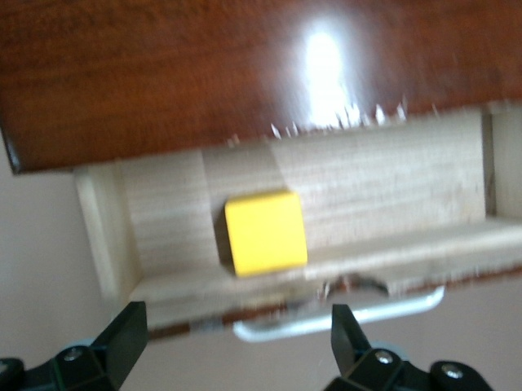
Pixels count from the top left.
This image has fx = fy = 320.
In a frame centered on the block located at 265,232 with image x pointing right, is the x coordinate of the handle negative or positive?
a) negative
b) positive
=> b) positive
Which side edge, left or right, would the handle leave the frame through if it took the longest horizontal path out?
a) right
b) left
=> b) left
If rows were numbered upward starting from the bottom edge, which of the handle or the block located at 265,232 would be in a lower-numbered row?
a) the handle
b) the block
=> a) the handle
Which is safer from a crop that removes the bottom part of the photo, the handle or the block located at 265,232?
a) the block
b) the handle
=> a) the block
